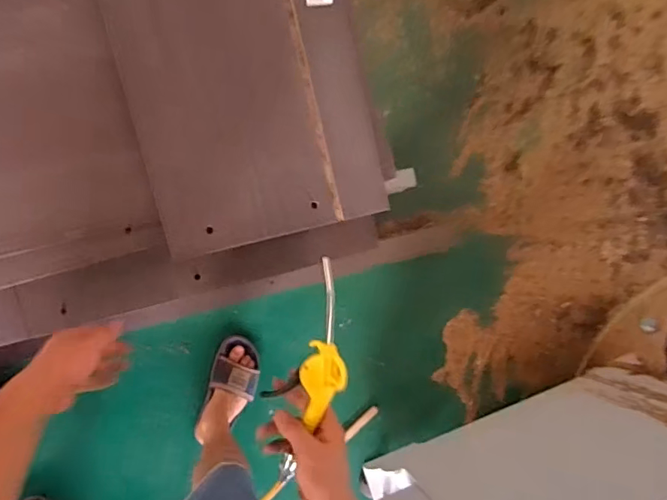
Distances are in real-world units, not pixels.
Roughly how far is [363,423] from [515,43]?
1165 mm

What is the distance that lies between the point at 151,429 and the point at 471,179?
1122 mm

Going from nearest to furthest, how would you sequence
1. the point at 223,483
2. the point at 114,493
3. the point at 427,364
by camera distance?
the point at 223,483
the point at 114,493
the point at 427,364

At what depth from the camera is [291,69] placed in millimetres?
811

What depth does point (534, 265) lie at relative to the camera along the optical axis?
1.569 meters

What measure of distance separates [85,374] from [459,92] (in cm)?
126.4

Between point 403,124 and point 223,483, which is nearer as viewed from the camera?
point 223,483

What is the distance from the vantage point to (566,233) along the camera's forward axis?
1552 millimetres

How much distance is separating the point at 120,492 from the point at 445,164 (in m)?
1.257

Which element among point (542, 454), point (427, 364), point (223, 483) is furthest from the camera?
point (427, 364)

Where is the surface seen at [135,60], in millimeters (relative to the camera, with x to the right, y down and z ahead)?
(-289, -270, 766)

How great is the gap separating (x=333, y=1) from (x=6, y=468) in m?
0.750

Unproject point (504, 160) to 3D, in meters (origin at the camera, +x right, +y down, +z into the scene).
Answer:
(0.480, -0.243, 1.479)

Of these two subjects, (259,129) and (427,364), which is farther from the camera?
(427,364)

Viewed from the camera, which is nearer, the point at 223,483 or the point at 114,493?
the point at 223,483

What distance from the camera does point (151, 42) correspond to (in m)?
0.779

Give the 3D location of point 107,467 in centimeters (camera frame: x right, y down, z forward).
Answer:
(-57.4, 55.5, 121.6)

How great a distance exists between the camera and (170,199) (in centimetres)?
76.5

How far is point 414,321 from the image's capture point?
144.5 centimetres

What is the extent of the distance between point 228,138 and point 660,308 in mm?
1539

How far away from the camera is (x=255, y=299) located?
1286 mm

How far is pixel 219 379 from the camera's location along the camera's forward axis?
50.27 inches

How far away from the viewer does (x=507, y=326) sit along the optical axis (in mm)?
1484
